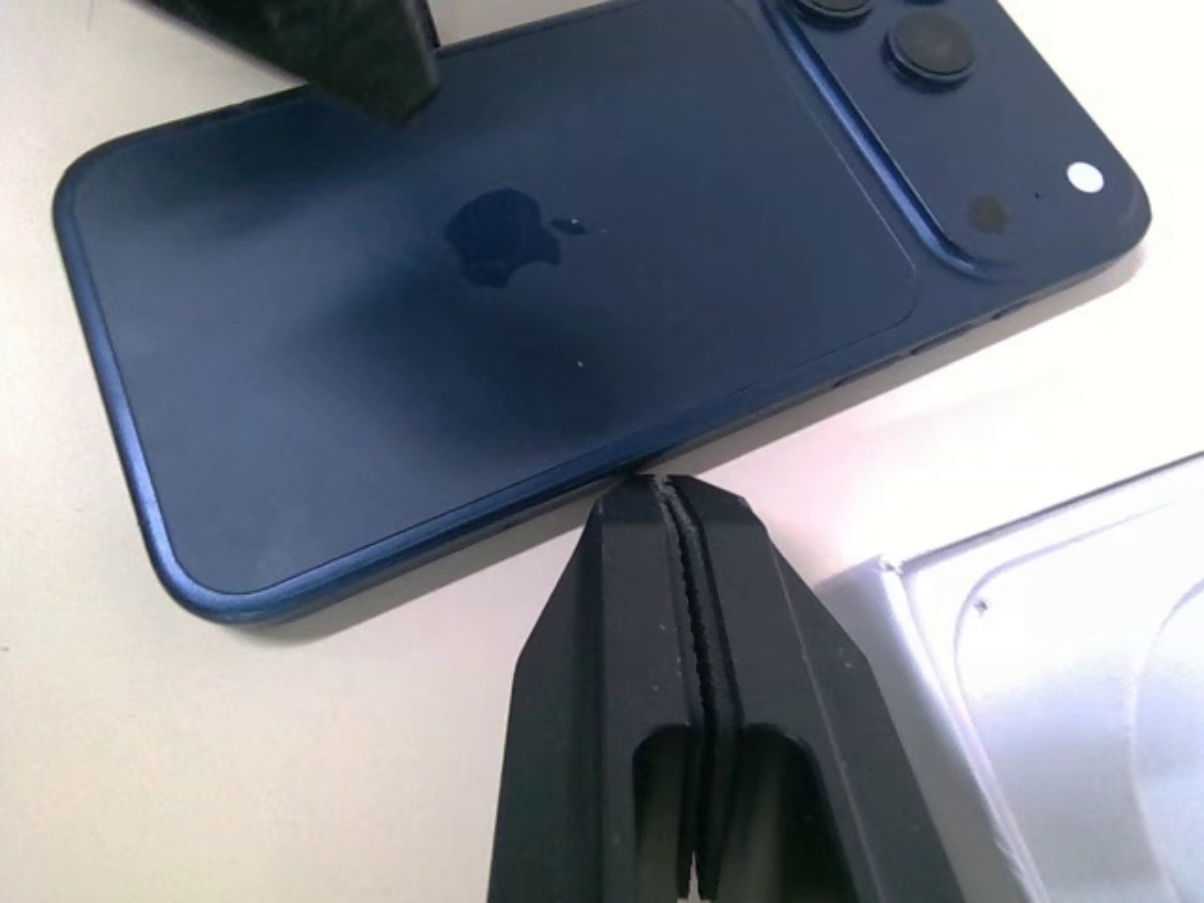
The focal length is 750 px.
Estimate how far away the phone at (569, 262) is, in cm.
11.6
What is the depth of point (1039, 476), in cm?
10.9
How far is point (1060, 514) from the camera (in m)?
0.086
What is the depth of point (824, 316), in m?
0.108
